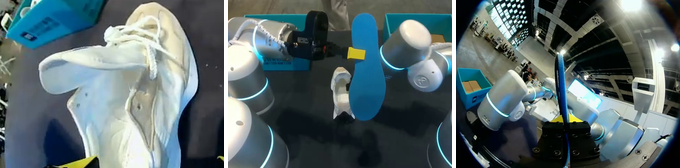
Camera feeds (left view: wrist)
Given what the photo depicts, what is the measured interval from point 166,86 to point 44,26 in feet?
1.277

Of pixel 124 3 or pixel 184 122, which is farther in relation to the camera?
pixel 124 3

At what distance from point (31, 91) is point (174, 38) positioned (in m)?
0.477

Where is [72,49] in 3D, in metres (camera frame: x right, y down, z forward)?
(-0.102, -0.086, 0.397)

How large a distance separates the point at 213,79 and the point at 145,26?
11.1 cm

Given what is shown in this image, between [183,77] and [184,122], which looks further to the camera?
[184,122]

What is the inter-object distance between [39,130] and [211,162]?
0.420 m

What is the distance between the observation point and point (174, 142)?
6.74 inches

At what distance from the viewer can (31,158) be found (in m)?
0.429

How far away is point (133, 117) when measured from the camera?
4.65 inches

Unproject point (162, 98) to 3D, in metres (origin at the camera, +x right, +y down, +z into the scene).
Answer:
(0.047, 0.013, 0.146)

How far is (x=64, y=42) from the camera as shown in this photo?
0.438 meters

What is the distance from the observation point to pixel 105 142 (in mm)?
175

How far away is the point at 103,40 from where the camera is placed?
33.3 centimetres

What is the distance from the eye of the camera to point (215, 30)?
19.5cm

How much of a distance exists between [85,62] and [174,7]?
9.10 inches

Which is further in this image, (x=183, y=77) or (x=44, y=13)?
(x=44, y=13)

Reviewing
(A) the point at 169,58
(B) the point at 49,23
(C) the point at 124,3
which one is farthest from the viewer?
(B) the point at 49,23

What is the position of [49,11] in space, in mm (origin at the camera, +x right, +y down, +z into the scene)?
(-154, -166, 331)

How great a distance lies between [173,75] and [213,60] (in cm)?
7.9

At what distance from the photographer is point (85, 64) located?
100 mm

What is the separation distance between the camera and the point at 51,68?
0.383 feet

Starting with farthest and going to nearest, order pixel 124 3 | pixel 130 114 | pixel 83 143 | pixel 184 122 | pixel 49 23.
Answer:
pixel 49 23
pixel 124 3
pixel 83 143
pixel 184 122
pixel 130 114
